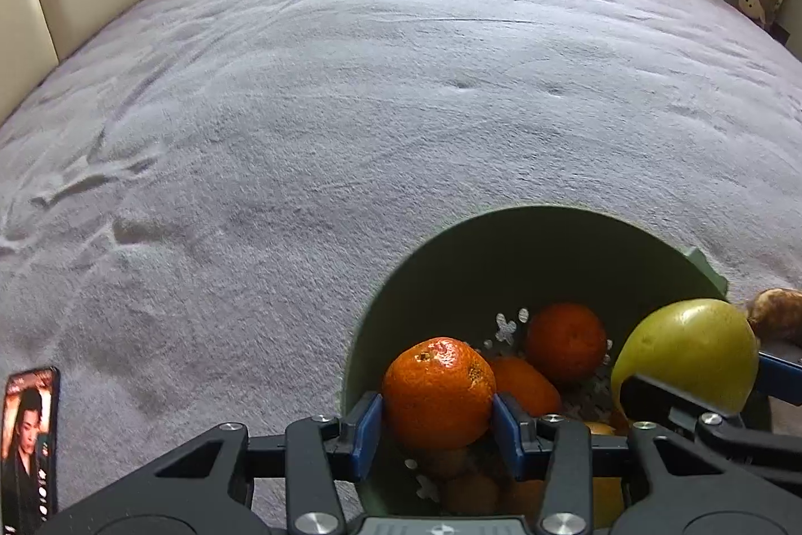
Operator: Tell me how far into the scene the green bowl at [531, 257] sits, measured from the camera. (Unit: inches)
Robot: Close to 8.8 in.
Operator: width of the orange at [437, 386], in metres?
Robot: Maybe 0.040 m.
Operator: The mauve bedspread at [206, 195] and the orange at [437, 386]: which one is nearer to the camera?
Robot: Going with the orange.
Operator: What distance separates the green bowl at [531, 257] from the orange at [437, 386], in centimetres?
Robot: Best guess: 10.8 cm.
